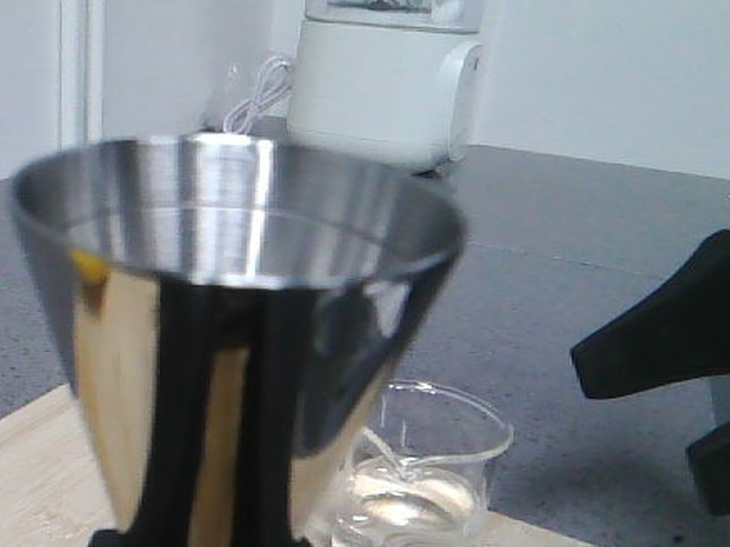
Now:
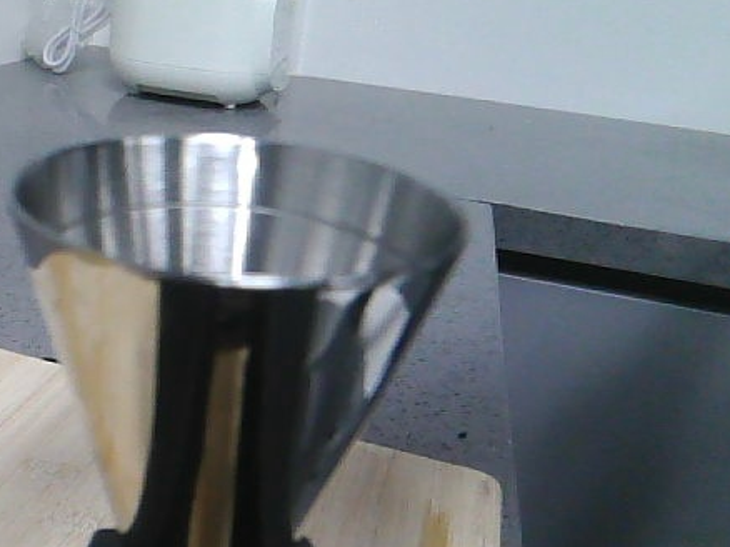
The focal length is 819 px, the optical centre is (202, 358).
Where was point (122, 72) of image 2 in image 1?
[297, 142]
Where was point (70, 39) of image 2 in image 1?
[250, 110]
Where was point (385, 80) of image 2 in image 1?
[568, 150]
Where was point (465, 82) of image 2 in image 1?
[657, 153]
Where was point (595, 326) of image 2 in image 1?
out of view
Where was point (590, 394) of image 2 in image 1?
out of view
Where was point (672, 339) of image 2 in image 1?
out of view
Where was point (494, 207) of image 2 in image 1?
hidden
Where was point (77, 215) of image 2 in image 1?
moved
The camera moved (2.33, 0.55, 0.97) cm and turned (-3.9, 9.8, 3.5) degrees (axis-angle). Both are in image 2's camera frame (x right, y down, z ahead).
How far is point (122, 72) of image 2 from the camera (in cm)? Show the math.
Same point in image 1: (297, 142)
Lens distortion: small
Without the rotation = (297, 142) rotated by (3.9, -9.8, -3.5) degrees = (142, 81)
Disparity in x = 142 - 122 = 20 px
Pixels from centre = 142 - 202 = -60 px
Depth = (focal length × move right - pixels from centre × move ahead) / disparity = (819 × 2.33 - (-60) × 0.97) / 20 = (1908.27 - (-58.2)) / 20 = 1966.47 / 20 = 98.3 cm
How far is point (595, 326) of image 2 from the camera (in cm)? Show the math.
Same point in image 1: out of view, so can't triangulate
Estimated depth ≈ 69.3 cm
